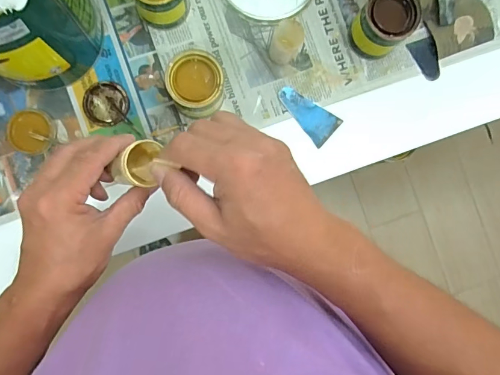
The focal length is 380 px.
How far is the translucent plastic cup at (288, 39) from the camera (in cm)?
51.7
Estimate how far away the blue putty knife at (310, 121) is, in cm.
56.0
